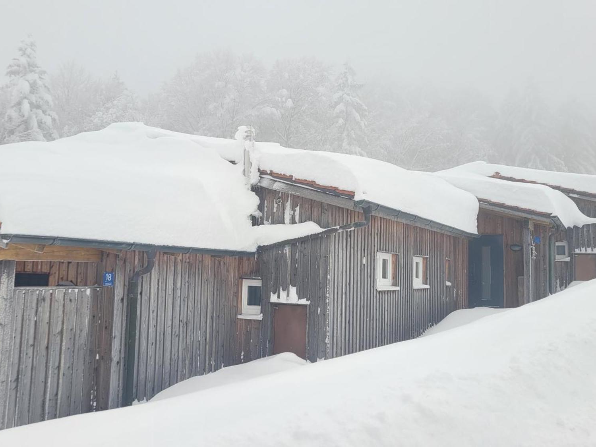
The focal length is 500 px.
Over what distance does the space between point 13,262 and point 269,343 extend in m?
4.79

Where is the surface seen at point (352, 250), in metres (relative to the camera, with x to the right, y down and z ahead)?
(1.01, 0.50, 9.30)

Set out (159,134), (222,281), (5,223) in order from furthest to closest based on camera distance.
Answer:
(159,134) → (222,281) → (5,223)

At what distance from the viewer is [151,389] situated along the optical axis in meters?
7.74

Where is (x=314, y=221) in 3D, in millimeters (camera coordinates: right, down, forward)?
(297, -45, 9248)

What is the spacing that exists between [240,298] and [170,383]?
7.17 ft

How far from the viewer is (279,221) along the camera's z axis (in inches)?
382

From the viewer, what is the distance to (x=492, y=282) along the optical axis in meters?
14.9

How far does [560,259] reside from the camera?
1530cm

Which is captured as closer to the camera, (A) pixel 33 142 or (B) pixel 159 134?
(A) pixel 33 142

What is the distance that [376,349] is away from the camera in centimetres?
602

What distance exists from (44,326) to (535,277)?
12406mm

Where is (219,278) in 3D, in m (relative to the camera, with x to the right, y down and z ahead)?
(-1.45, 1.01, 9.20)

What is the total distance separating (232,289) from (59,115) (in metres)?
35.3

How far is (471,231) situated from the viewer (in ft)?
44.4

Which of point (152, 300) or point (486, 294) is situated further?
point (486, 294)

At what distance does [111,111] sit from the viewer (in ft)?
108

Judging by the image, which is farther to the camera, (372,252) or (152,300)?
(372,252)

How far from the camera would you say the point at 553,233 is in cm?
1382

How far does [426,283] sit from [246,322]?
496cm

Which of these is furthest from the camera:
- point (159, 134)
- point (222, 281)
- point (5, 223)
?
point (159, 134)

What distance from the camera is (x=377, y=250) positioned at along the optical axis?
9.97 m

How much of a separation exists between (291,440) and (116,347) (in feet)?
16.2
